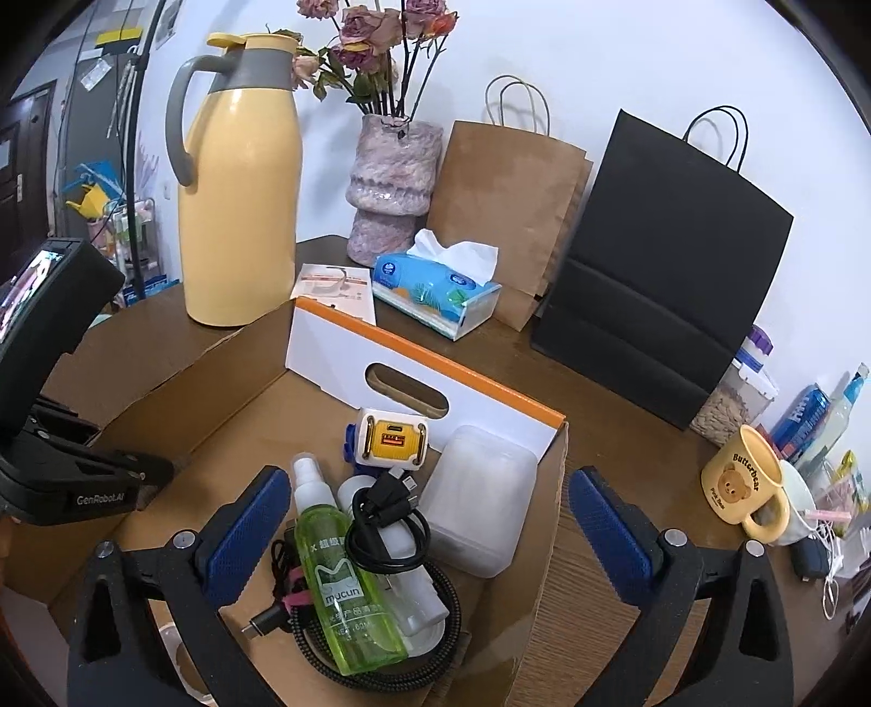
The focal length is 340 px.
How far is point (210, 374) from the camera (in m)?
0.19
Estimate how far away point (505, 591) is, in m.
0.14
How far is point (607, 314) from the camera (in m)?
0.35
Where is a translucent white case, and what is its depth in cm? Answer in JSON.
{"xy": [479, 501], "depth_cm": 17.8}
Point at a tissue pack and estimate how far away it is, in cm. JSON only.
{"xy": [435, 294], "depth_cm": 36.8}
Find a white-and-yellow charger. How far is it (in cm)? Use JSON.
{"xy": [388, 438], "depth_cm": 18.3}
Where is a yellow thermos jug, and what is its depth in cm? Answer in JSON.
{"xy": [244, 207], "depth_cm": 24.7}
